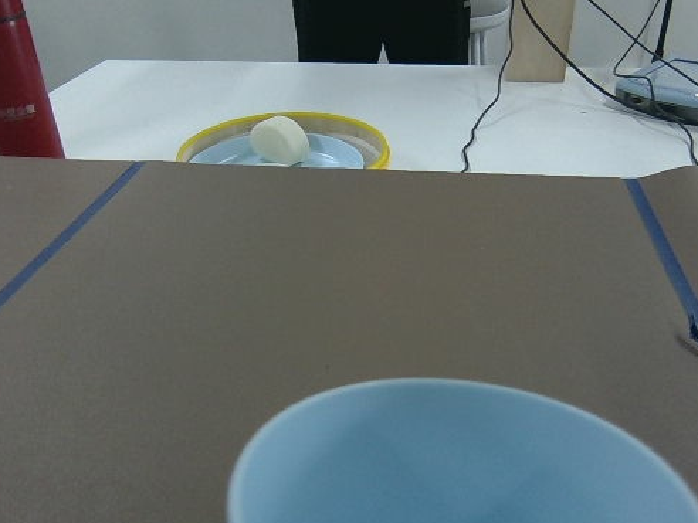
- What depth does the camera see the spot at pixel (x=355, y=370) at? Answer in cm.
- The spot at pixel (x=355, y=370) sits about 36.3 centimetres away.
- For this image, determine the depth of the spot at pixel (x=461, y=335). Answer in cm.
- I'd say 38.0 centimetres.
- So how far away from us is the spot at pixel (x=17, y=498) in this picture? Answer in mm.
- The camera is 308 millimetres from the spot at pixel (x=17, y=498).
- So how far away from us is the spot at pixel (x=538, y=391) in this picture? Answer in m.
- Roughly 0.335 metres from the viewpoint.
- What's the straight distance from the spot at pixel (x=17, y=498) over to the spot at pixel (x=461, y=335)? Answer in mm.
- roughly 240 millimetres
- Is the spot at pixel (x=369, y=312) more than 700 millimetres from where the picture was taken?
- no
